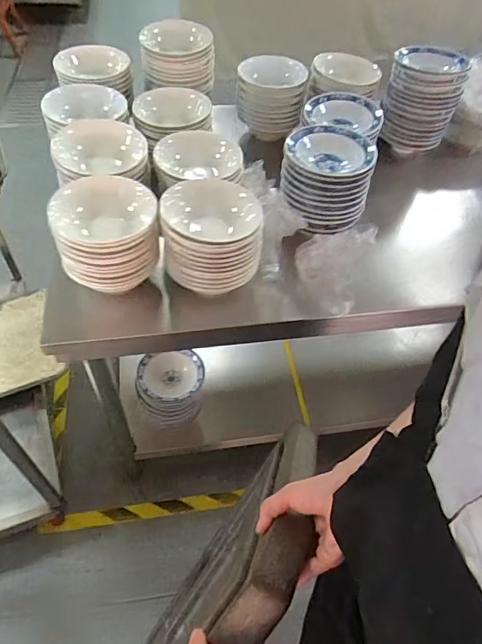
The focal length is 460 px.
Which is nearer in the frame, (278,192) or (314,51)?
(278,192)

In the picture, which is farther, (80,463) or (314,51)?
(314,51)

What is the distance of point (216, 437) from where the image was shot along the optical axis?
136.6cm

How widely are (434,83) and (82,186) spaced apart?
2.881 ft

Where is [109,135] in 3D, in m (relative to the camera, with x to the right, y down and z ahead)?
(-0.259, -0.366, 0.908)

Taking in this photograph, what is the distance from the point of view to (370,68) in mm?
1133

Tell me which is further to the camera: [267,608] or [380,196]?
[380,196]

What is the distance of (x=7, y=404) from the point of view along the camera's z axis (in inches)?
58.01

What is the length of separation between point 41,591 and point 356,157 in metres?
1.348

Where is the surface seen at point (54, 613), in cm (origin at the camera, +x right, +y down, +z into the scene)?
(-50.2, 78.5, 124.4)

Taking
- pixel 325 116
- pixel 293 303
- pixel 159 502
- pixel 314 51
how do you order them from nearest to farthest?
1. pixel 293 303
2. pixel 325 116
3. pixel 159 502
4. pixel 314 51

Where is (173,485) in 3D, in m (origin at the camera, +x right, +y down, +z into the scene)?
(-0.214, 0.521, 1.470)

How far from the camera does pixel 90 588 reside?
4.189 ft

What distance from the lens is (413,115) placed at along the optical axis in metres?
1.167

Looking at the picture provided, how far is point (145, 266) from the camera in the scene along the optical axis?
80.1cm

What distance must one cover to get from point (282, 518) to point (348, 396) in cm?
105.0

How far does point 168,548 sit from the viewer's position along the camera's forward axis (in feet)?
4.306

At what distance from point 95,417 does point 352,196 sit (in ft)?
3.715

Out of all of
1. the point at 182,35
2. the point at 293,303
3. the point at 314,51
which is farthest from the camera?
the point at 314,51

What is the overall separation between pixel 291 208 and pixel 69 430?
111.8cm

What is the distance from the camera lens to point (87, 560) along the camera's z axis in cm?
129.2

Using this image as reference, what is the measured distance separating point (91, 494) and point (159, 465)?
8.83 inches

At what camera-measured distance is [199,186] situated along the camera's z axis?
81.1 cm
